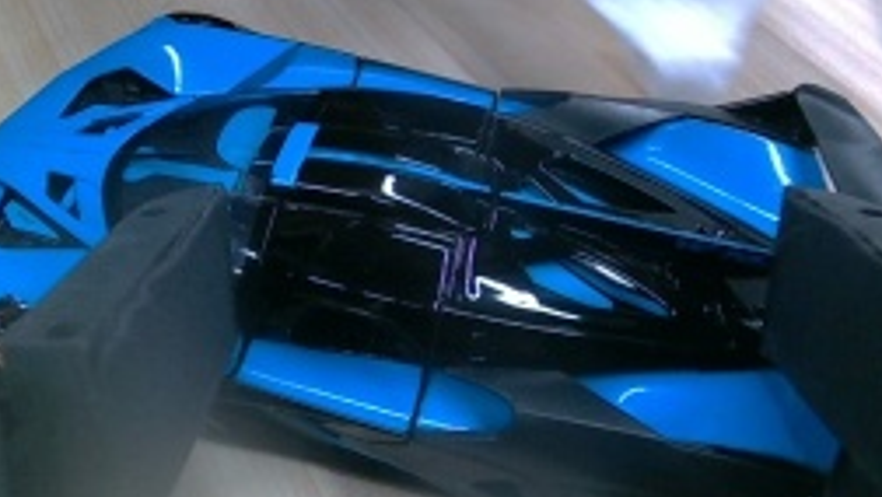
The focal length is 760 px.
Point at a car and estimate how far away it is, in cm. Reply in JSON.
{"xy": [502, 243], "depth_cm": 10.2}
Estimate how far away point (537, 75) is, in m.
0.17
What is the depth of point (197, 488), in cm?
11.3
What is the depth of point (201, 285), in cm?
7.9
